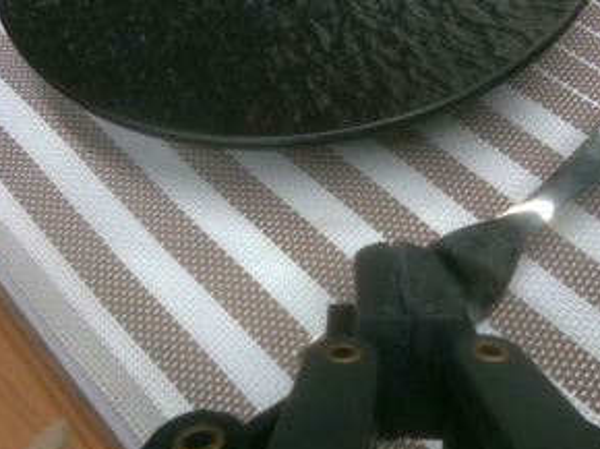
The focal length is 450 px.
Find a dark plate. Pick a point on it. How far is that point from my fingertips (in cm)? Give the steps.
Where the fingertips would meet: at (386, 274), depth ≈ 11.2 cm
Dark plate: at (253, 63), depth ≈ 14.3 cm
Forward = object depth - fingertip depth = 14.3 - 11.2 = 3.1 cm
Right of the fingertips ≈ -4.0 cm
Down from the fingertips ≈ -6.5 cm
Distance = √(forward² + right² + down²) = √(3.1² + (-4.0)² + (-6.5)²) = 8.2 cm
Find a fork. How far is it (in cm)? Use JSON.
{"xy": [576, 176], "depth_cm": 13.1}
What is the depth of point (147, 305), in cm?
12.6
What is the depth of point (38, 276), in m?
0.131
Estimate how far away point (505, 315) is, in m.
0.113
